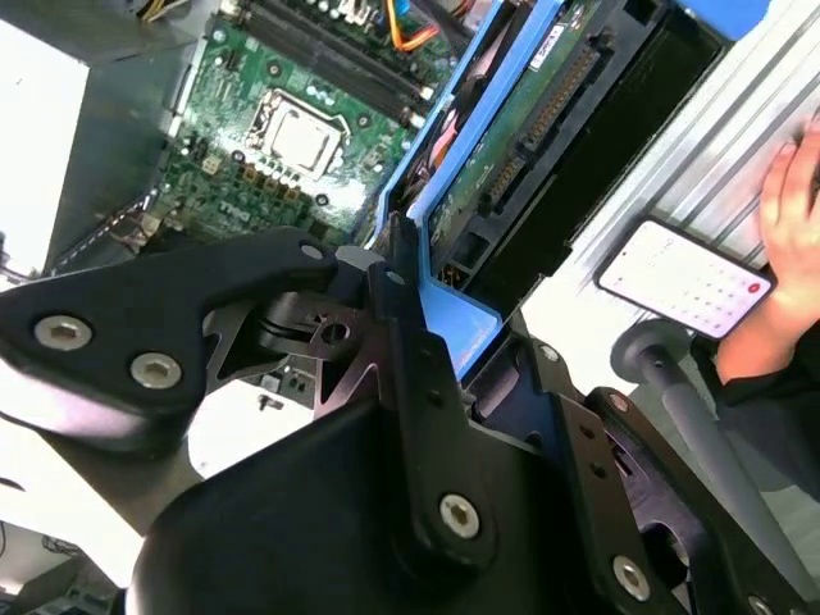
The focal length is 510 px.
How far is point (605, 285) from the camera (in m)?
0.475
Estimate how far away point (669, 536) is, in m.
0.102
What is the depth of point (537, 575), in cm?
7.1
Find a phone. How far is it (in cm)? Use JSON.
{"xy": [661, 269], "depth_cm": 46.8}
